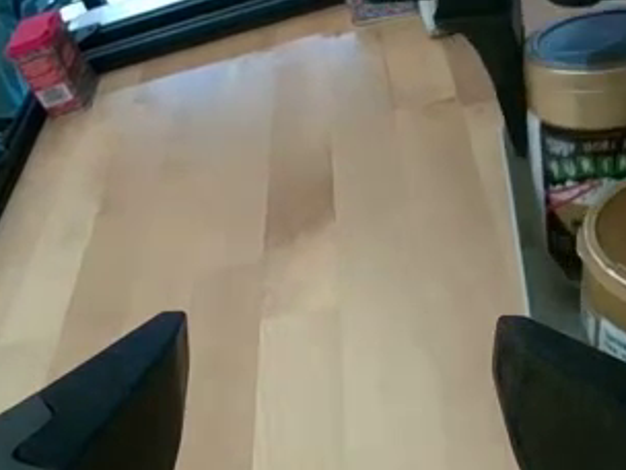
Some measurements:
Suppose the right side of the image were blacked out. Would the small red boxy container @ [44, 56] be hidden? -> no
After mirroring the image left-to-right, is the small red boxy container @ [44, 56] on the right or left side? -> right
